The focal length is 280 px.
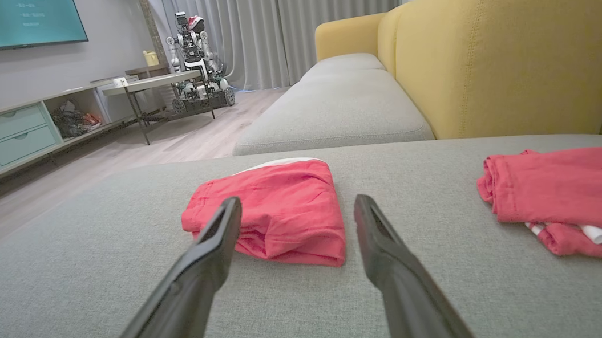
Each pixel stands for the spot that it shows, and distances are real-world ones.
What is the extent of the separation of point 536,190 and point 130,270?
0.442 meters

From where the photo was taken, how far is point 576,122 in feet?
1.858

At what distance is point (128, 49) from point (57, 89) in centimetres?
101.4

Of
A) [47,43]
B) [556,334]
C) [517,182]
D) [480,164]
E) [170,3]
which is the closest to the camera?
[556,334]

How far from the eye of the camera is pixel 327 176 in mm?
350

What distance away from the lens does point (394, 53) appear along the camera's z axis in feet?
5.163

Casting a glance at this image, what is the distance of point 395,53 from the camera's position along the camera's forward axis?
1.544 metres

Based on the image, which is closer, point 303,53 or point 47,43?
point 47,43

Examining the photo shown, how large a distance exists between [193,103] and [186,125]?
0.461 m

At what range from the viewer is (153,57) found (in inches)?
116.57

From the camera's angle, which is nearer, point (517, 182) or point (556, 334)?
point (556, 334)

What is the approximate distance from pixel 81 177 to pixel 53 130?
1.798ft

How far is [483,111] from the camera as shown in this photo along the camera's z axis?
602 mm

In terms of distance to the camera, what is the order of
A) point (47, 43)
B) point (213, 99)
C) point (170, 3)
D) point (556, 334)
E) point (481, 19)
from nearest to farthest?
point (556, 334)
point (481, 19)
point (47, 43)
point (213, 99)
point (170, 3)

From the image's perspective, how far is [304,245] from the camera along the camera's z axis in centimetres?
27.1

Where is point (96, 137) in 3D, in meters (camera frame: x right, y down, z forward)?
(-2.043, -0.311, 2.715)

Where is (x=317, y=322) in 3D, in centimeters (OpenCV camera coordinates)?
(1.3, 12.5, 23.5)

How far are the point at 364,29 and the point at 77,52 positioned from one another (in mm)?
2689

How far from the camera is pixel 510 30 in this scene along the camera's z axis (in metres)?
0.521

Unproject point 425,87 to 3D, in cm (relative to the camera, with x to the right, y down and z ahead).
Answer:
(37.4, -24.4, 84.5)

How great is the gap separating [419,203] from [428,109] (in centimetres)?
57.6

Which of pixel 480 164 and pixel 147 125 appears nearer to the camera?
pixel 480 164

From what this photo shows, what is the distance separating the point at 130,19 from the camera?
10.098 feet
